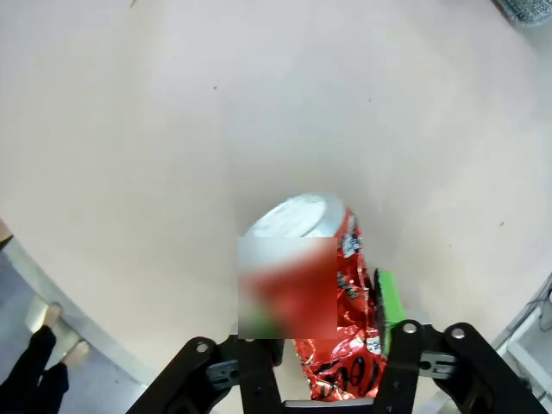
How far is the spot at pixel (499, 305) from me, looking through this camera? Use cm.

17.7

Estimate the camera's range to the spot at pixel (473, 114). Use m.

0.147

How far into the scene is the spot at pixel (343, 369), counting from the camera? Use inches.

5.1

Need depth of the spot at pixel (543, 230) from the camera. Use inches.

6.4

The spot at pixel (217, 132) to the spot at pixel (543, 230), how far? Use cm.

22.6

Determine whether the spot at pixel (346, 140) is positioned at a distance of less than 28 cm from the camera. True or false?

true

